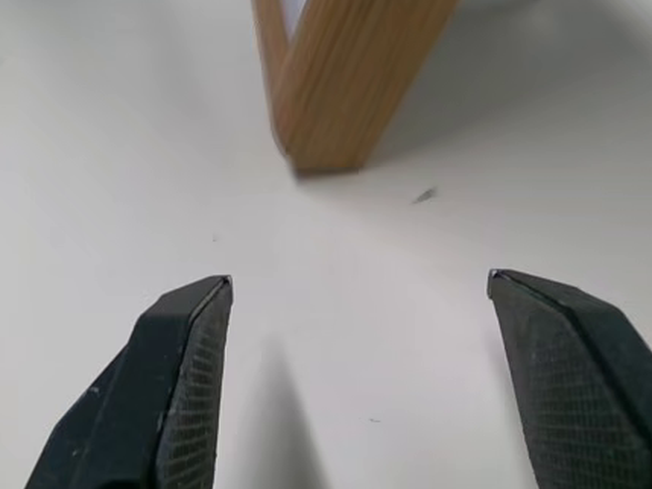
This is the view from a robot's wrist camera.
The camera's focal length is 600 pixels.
Measured from the camera, the point at column 163, row 441 is 2.4 in away.
From where the picture was taken, the point at column 289, row 398 is about 5.0 in away.
Of the point at column 371, row 438 and the point at column 3, row 58, the one farther from the camera is the point at column 3, row 58.
From the viewpoint of this photo, the point at column 397, row 104 is 6.0 in away.
Of the point at column 391, row 111 and the point at column 414, row 0, the one sitting further away is the point at column 391, row 111.
